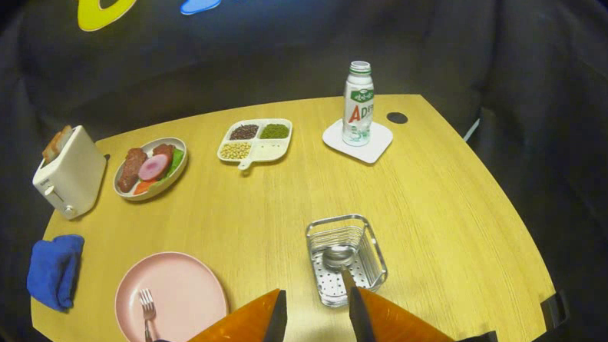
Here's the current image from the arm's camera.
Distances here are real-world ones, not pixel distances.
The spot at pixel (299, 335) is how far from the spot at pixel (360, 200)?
0.269 m
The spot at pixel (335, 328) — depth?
0.246 m
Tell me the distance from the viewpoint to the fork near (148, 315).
0.253 m
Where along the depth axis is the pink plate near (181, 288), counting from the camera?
0.294 m
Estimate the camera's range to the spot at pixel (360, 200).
0.415 m
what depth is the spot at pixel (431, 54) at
0.557 m
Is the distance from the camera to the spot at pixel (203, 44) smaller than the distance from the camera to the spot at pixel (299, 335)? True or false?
False
